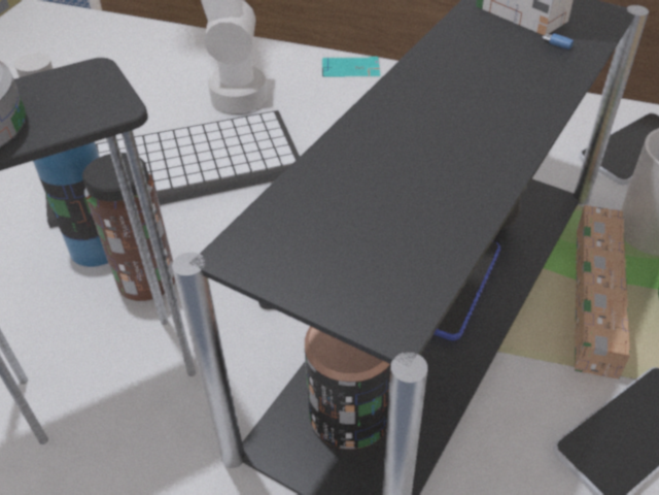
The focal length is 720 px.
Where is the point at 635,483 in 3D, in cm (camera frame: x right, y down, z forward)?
(25.6, 19.7, 58.9)

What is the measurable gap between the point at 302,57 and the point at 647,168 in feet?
1.818

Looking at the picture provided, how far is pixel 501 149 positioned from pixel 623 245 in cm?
28.5

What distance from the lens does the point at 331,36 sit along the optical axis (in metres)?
1.338

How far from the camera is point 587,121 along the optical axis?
965 millimetres

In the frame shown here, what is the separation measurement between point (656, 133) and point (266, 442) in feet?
1.696

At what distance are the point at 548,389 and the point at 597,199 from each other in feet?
0.957

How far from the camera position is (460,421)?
2.117ft

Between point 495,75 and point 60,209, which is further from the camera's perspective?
point 60,209

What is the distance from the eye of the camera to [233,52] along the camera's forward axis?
0.925m

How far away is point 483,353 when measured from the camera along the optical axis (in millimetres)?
691

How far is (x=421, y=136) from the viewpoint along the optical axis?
1.784 ft

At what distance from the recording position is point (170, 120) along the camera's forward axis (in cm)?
98.1

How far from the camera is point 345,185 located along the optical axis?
0.505 m

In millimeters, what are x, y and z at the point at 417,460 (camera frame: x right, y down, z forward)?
(75, 182, 613)

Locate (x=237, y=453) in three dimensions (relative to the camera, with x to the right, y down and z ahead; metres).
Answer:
(-0.077, 0.172, 0.606)

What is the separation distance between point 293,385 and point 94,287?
251mm

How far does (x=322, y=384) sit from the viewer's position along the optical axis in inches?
22.10

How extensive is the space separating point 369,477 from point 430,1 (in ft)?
2.905
